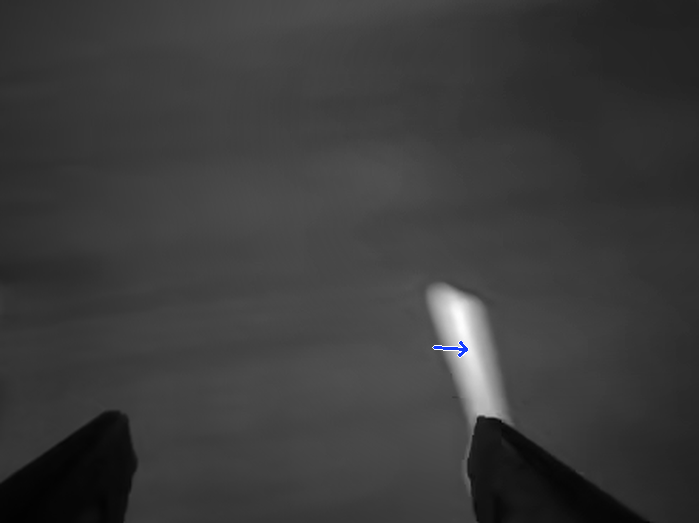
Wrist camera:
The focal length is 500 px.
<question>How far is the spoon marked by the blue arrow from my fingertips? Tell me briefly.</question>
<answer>It measures 28 cm.</answer>
